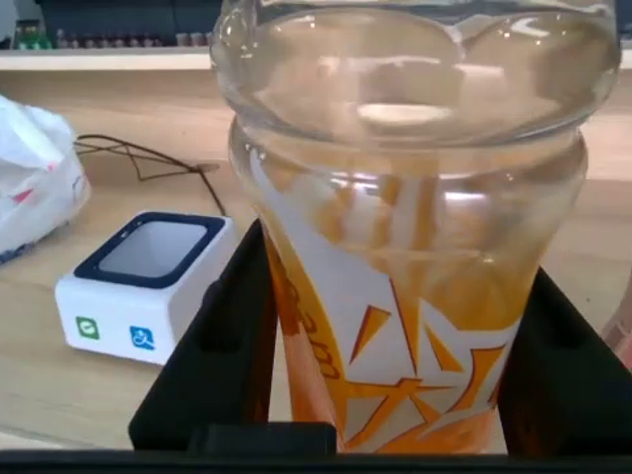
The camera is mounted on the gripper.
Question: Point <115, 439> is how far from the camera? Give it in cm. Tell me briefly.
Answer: Roughly 26.5 cm.

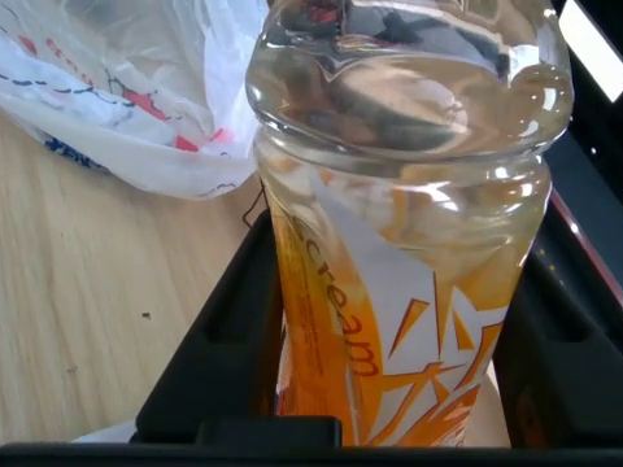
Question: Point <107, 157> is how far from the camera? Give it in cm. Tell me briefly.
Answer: Roughly 27.1 cm.

